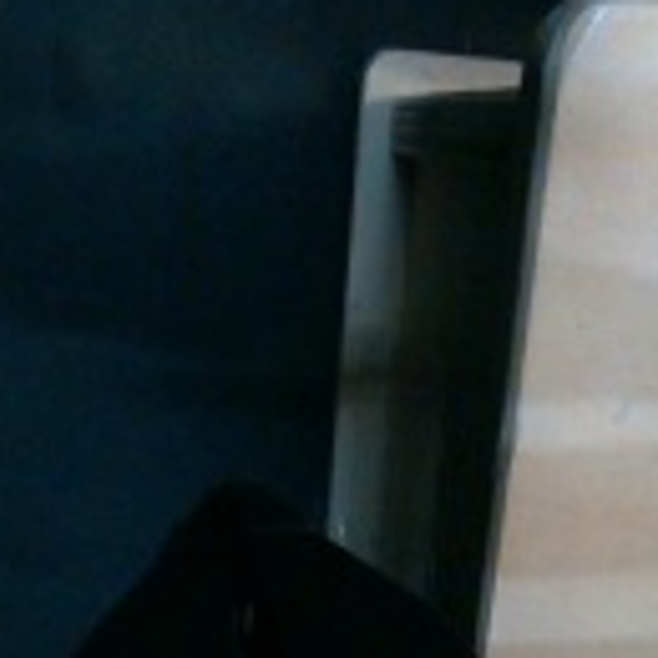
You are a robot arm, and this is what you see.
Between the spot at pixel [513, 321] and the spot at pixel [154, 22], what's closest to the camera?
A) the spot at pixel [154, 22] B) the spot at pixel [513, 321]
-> B
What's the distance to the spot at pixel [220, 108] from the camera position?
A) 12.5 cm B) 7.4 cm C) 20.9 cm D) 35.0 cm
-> C
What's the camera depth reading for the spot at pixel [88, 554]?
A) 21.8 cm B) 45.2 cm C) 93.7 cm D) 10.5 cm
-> A
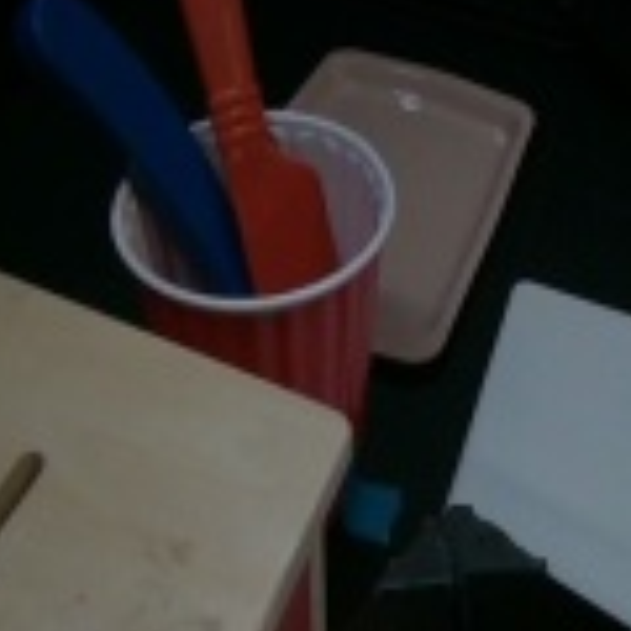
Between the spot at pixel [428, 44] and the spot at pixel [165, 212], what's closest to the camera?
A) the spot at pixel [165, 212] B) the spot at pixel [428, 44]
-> A
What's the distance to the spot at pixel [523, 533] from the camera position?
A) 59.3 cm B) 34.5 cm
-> B
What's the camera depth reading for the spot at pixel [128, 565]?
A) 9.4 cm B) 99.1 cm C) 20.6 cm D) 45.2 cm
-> C
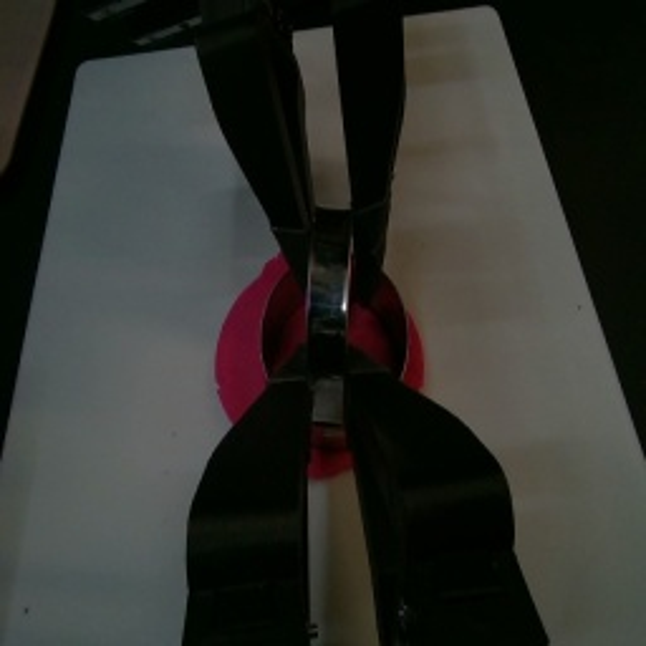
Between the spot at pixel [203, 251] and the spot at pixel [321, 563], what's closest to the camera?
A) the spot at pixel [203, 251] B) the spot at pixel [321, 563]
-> B
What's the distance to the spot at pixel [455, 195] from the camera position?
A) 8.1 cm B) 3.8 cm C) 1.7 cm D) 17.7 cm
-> D
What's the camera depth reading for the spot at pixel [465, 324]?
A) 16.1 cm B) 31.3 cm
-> A
